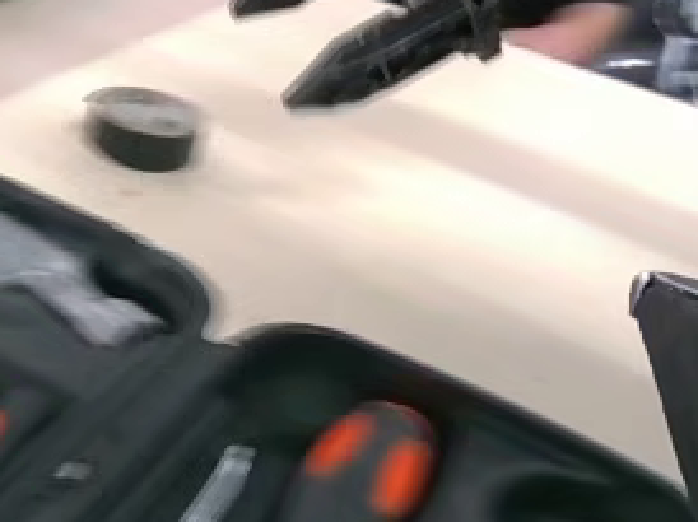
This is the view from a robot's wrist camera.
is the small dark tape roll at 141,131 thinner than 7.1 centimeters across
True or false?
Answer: true
